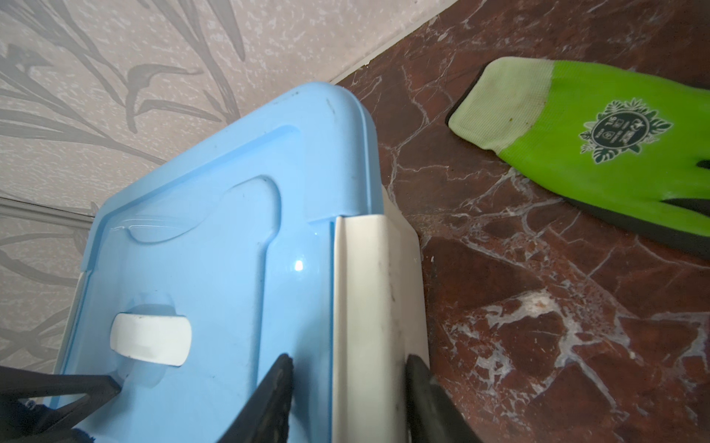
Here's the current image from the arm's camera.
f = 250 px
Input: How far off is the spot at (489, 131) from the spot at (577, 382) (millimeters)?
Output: ~198 mm
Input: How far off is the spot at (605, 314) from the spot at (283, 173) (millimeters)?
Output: ~238 mm
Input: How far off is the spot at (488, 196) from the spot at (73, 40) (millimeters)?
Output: ~547 mm
